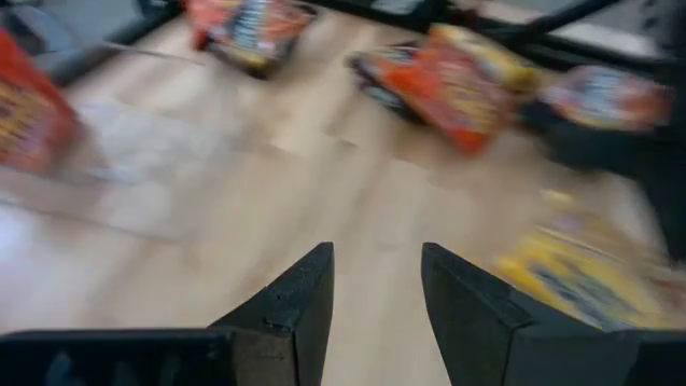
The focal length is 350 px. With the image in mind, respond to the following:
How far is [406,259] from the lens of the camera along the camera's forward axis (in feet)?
1.076

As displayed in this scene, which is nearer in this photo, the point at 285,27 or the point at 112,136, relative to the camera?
the point at 112,136

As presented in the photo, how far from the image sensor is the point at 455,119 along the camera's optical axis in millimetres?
391

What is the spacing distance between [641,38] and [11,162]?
35.67 inches

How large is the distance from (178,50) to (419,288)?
1.520 ft

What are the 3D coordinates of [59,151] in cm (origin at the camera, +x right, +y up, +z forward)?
(-29.9, 4.4, 36.9)

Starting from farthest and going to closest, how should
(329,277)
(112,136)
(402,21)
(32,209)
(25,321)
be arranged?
(402,21) → (112,136) → (32,209) → (25,321) → (329,277)

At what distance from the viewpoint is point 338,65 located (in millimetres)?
506

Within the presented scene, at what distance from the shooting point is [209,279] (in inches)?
12.06

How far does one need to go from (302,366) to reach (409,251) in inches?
10.91

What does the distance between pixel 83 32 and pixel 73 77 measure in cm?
9.5

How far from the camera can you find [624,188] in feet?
1.303

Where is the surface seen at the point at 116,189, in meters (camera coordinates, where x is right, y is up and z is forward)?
(-0.231, 0.004, 0.357)

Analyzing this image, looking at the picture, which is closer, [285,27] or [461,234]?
[461,234]

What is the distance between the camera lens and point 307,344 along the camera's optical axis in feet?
0.228

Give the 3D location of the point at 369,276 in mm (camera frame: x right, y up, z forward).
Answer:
(25, -76, 316)

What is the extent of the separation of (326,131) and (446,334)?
359 millimetres

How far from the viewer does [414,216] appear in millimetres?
358

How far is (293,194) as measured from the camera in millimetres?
366

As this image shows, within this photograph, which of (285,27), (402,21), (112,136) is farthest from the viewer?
(402,21)

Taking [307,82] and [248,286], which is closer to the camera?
[248,286]

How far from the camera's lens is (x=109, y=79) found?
457 millimetres

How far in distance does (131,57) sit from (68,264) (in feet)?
1.027
